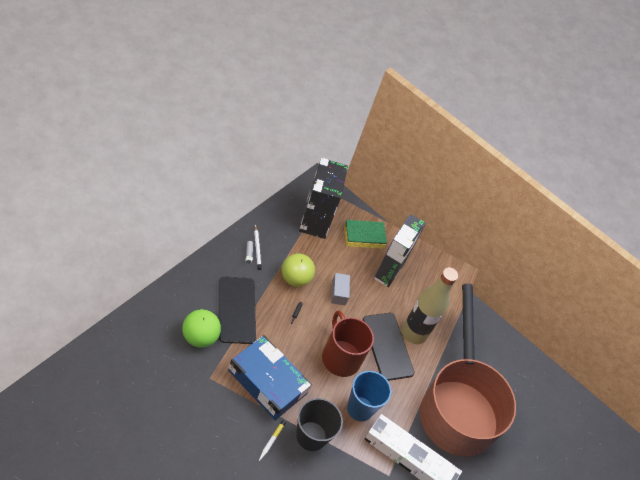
Q1. How far from the camera would you say the surface at <66, 411> is, in metres? Number only.
A1. 1.62

Q2. What depth would a depth sensor at the camera report for the cup located at <369, 394>, in metres? Number only.
A2. 1.75

Q3. Please determine how far apart the block located at <340, 289> and the cup located at <369, 394> are. Measure in metres. Number only.
A3. 0.24

Q4. Which of the mug located at <350, 340> and the surface at <78, 455> is the camera farther from?
A4. mug located at <350, 340>

Q5. If I'm looking through this camera, how far away is the block located at <340, 289>, in metres? Number only.
A5. 1.87

Q6. How far away does the phone located at <237, 310> sit from the point where this was shot, in metres? Number only.
A6. 1.82

Q7. At what distance from the camera does the surface at <276, 409> appear, in metres? Number only.
A7. 1.67

Q8. The surface at <452, 477> is how far from the camera, in metres? Number only.
A8. 1.67

